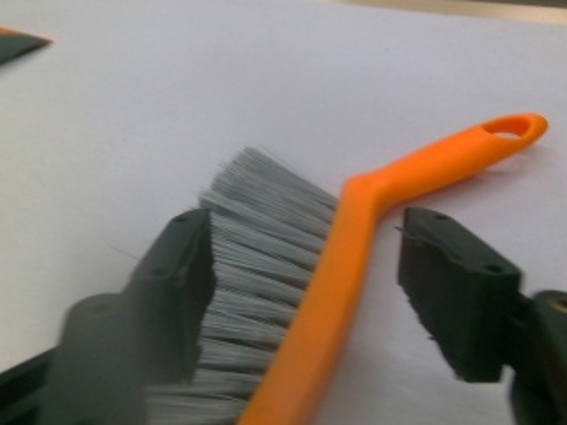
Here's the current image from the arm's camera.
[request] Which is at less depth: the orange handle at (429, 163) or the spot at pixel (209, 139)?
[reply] the orange handle at (429, 163)
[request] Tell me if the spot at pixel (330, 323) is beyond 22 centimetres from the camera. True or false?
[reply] false
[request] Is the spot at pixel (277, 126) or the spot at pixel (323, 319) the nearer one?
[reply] the spot at pixel (323, 319)
